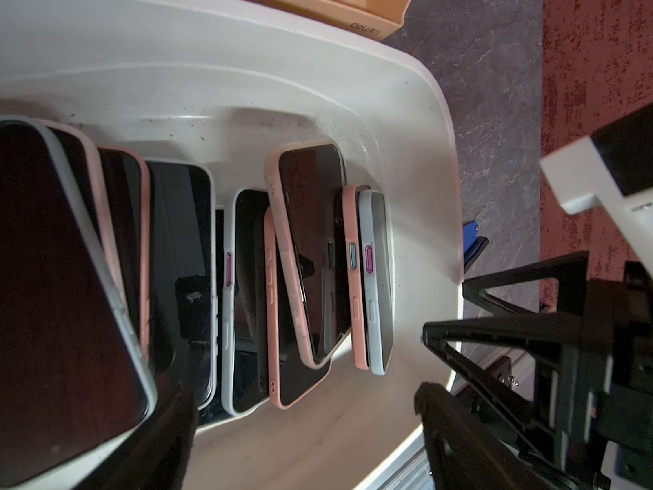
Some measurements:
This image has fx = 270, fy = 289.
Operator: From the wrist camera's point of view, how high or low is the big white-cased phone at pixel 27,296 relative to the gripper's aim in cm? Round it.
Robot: 1 up
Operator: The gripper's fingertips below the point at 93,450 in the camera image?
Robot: nope
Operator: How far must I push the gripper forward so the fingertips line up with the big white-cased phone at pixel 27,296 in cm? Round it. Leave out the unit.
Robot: 4
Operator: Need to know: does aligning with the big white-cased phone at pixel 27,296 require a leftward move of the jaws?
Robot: yep
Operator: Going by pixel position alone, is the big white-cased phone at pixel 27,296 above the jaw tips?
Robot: yep
